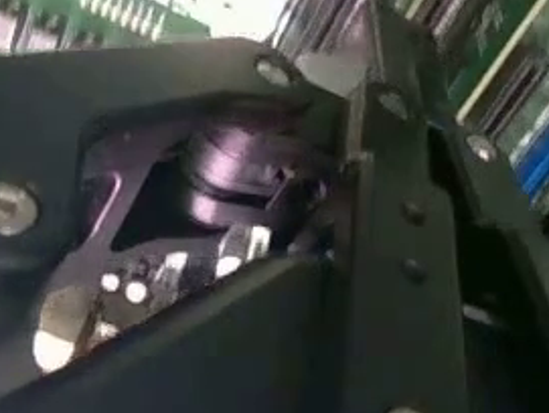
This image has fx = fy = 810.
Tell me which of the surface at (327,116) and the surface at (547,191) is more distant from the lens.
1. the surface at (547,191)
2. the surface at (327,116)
1

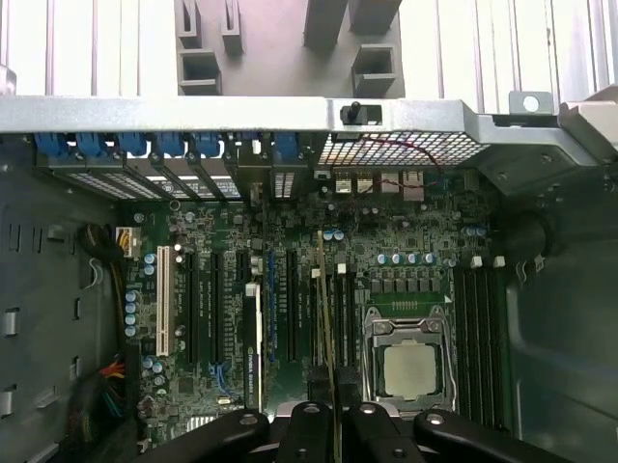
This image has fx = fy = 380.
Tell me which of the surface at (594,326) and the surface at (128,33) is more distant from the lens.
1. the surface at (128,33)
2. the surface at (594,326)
1

